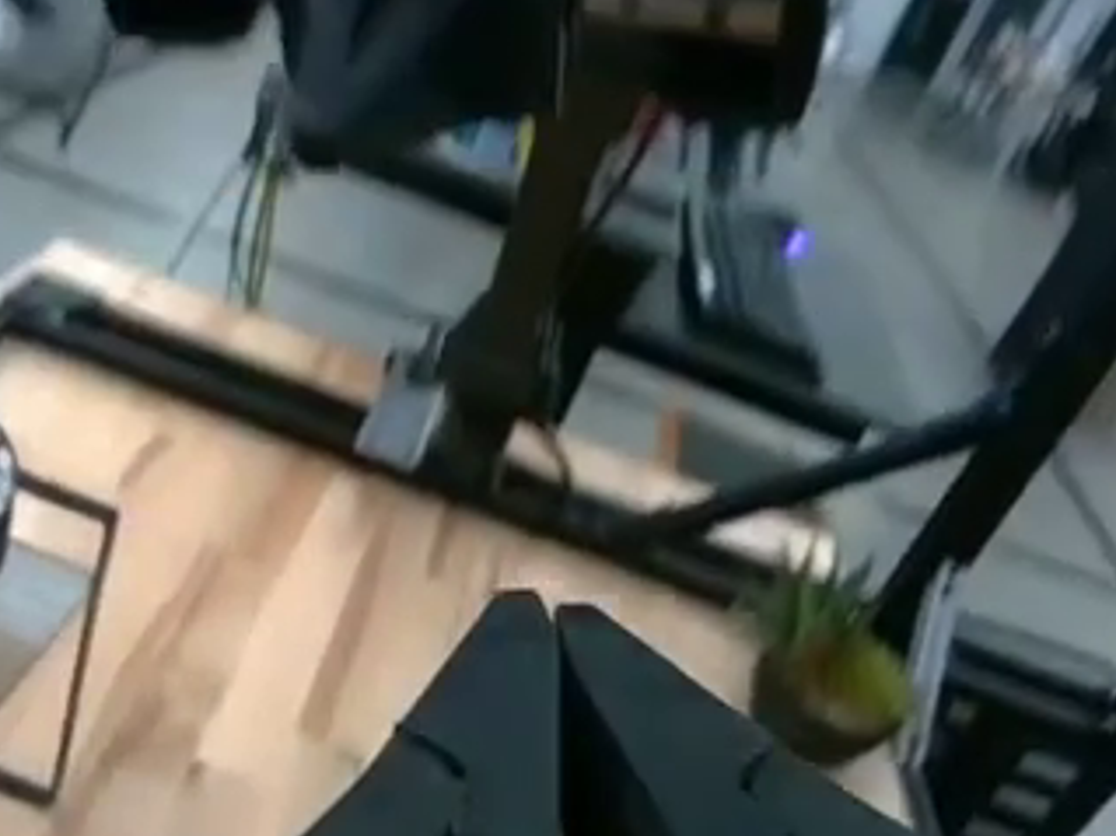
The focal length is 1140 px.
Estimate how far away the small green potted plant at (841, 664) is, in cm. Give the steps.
Actual size ≈ 12.0 cm
Edges: (757, 664), (904, 664)
Size in pixels = 904 − 757 = 147 px
Depth = focal length × actual size / size in pixels = 1140 × 12.0 / 147 = 93.1 cm
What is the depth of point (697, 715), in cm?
7.9
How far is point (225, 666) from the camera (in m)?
0.818
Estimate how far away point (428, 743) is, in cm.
7.4
